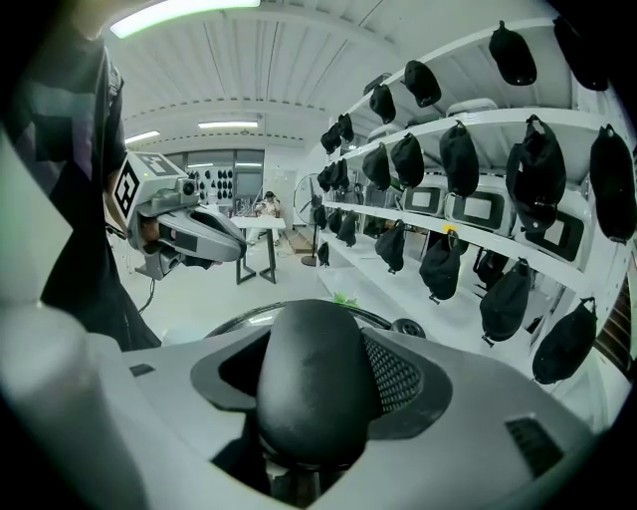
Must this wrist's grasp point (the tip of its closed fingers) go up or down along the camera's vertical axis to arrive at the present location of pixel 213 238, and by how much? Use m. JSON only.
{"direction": "up", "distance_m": 0.070}

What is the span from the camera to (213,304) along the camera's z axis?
1.389 metres

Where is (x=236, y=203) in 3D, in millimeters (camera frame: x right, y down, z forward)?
(-2394, -1513, 4069)

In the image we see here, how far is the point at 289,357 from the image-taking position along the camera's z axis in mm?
79

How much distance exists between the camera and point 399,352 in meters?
0.065

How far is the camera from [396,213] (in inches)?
27.55

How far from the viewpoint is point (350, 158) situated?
1104 mm

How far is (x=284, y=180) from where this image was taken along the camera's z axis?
13.280 feet

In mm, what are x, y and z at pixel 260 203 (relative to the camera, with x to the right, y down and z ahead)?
(-1457, -1313, 3664)

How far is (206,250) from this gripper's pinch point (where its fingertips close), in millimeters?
131

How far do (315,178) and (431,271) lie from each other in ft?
7.272

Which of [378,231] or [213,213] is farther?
[378,231]

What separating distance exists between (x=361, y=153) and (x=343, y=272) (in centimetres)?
137.9

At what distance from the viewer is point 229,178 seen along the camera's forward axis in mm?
3776

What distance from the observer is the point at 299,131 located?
11.119 ft

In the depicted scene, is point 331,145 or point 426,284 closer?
point 426,284

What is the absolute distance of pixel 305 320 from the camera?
0.336 ft

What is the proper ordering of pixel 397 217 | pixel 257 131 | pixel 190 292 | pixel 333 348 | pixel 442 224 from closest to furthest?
1. pixel 333 348
2. pixel 442 224
3. pixel 397 217
4. pixel 190 292
5. pixel 257 131

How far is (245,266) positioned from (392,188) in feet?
6.891

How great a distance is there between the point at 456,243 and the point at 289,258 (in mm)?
2482

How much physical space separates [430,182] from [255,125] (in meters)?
3.497

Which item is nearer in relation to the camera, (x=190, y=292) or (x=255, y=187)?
(x=190, y=292)

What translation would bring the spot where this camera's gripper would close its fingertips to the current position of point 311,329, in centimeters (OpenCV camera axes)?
(0.3, -0.1, -1.0)

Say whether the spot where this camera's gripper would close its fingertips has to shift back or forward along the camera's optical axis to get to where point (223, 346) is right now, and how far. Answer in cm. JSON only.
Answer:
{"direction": "back", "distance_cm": 4.1}

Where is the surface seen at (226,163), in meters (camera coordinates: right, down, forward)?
(-2.619, -2.634, 3.605)

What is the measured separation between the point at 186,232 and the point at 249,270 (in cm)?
213.5

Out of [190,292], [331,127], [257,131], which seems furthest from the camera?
[257,131]
